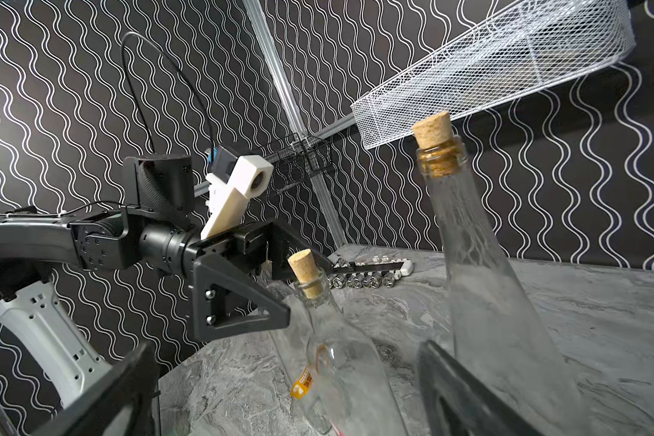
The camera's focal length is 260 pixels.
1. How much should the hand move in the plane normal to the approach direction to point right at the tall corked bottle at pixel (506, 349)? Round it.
14 centimeters to the right / 6 centimeters down.
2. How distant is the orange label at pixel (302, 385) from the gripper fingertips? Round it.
32 centimeters.
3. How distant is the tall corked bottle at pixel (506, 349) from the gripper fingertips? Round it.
16 centimeters.
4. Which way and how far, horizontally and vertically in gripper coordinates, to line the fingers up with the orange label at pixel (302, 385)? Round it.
2 centimeters to the right / 28 centimeters down.
